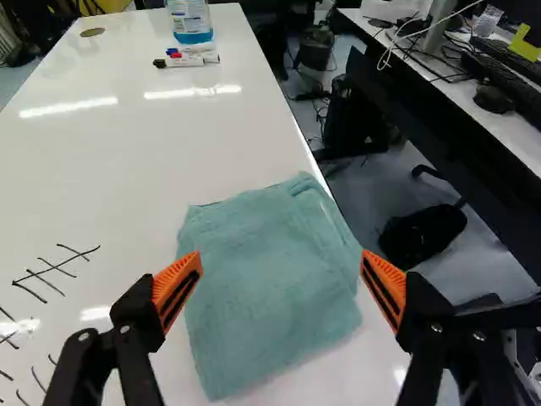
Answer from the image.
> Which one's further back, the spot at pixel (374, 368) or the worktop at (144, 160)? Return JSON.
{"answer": "worktop at (144, 160)"}
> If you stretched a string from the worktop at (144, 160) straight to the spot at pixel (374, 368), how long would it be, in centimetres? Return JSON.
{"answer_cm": 40.7}
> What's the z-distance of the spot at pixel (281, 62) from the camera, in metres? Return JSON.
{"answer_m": 2.052}
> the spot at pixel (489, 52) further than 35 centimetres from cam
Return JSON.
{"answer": true}
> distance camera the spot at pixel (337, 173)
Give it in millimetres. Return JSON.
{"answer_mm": 1373}
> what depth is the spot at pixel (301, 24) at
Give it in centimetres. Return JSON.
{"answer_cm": 248.3}
